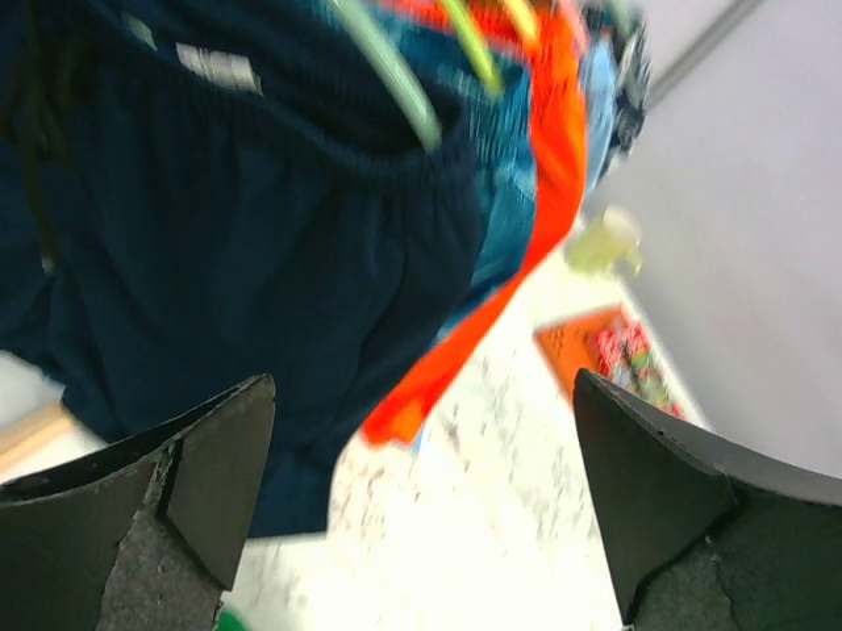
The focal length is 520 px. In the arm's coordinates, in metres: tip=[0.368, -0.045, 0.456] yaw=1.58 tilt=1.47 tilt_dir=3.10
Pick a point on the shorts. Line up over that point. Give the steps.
Shorts: at (238, 251)
Where the gripper would land: (231, 570)
Gap right in the image ≈ -0.059 m
Gap up in the image ≈ 0.125 m
Image right, in the arm's axes = (cos(yaw), sin(yaw)) = (cos(1.58), sin(1.58)) = (-0.009, 1.000)
Image up, in the arm's axes = (-sin(yaw), cos(yaw)) = (-1.000, -0.009)
Move = gap right * image right + gap up * image up = -0.059 * (-0.009, 1.000) + 0.125 * (-1.000, -0.009) = (-0.124, -0.060) m
Goal = tip + move = (0.368, -0.045) + (-0.124, -0.060) = (0.244, -0.105) m
Distance to move = sqrt((-0.124)^2 + (-0.060)^2) = 0.138 m
Lined up already (within 0.02 m)? 0.138 >= 0.02, so no
